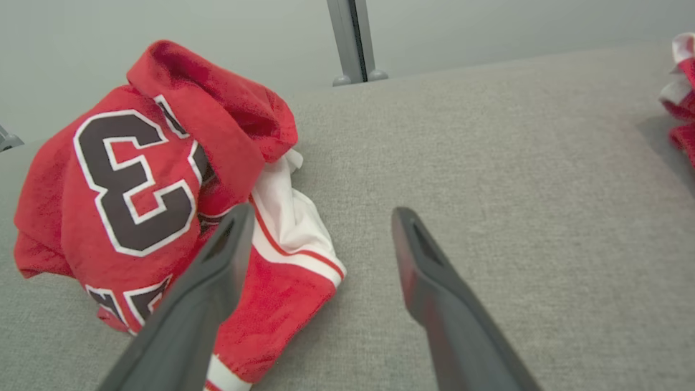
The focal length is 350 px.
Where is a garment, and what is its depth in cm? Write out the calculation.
Pixel: (176, 151)
Endpoints: (65, 128), (323, 302)
Apparent size = sqrt((323 - 65)^2 + (302 - 128)^2) = 311 px
True size: about 15.6 cm
Depth = focal length * true size / apparent size = 350 * 15.6 / 311 = 17.6 cm
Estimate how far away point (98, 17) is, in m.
0.67
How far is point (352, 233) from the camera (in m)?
0.22
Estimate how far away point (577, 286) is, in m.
0.17
